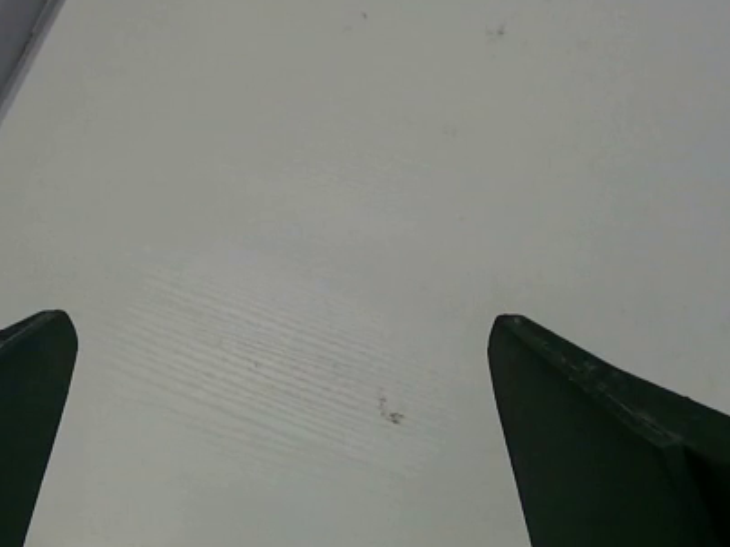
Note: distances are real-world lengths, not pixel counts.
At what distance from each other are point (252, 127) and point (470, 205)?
0.480 feet

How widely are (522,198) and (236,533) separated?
26.4cm

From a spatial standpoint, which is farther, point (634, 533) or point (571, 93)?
point (571, 93)

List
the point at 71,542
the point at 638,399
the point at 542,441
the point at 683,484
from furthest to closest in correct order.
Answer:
the point at 71,542 → the point at 542,441 → the point at 638,399 → the point at 683,484

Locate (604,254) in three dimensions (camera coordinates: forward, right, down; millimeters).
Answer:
(455, 149, -12)

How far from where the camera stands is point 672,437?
0.276 feet

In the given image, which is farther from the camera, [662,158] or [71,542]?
[662,158]

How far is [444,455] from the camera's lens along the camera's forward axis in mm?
408

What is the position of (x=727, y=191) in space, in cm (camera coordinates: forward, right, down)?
(48.0, 23.7, -5.5)

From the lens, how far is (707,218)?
0.47 m

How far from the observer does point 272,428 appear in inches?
15.65

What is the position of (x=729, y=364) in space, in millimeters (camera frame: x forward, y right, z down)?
(447, 219, 55)

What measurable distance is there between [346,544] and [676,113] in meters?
0.35

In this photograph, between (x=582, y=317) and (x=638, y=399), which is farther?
(x=582, y=317)

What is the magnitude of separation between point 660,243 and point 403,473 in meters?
0.22

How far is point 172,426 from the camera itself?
39.0 cm

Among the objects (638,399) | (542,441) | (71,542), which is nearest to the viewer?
(638,399)

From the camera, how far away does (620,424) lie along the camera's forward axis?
92 millimetres

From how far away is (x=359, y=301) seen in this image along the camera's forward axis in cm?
42.5

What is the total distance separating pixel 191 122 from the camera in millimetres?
441

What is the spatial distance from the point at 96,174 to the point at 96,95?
5.6 centimetres

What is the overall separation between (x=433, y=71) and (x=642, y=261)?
7.13 inches

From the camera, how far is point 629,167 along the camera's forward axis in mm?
475
